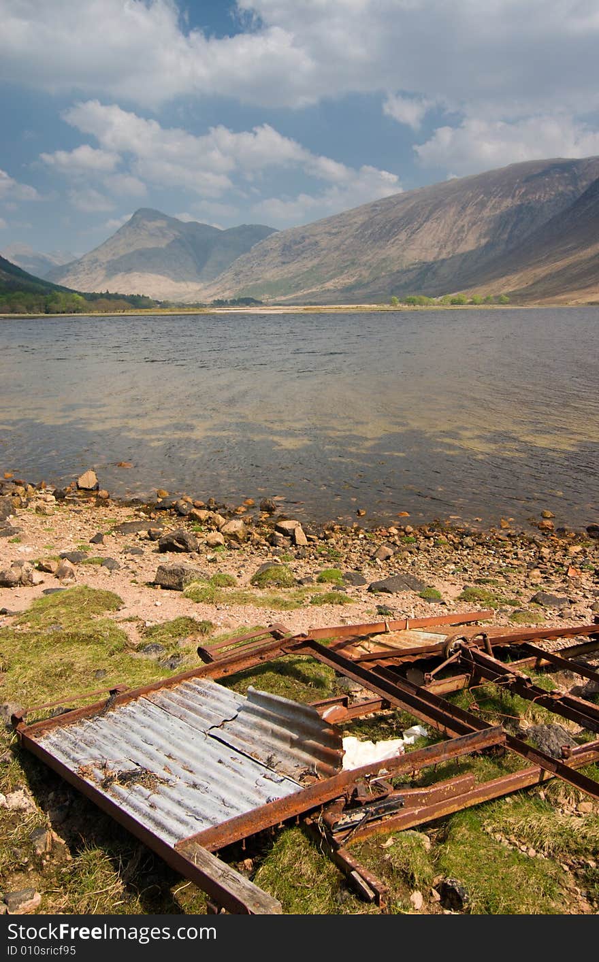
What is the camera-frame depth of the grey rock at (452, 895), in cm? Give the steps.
Edge pixels: (453, 879), (453, 911)
Physical span parallel to the image plane ≈ 28.4 cm
Span in pixels = 911 - 879 = 32 px
Focal length ≈ 660 px
Depth = focal length × physical span / span in pixels = 660 × 28.4 / 32 = 585.8 cm
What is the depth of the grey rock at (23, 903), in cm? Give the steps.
Edge pixels: (2, 901), (41, 901)
Physical span parallel to the image plane ≈ 34.3 cm
Span in pixels = 41 - 2 = 39 px
Depth = focal length × physical span / span in pixels = 660 × 34.3 / 39 = 580.5 cm
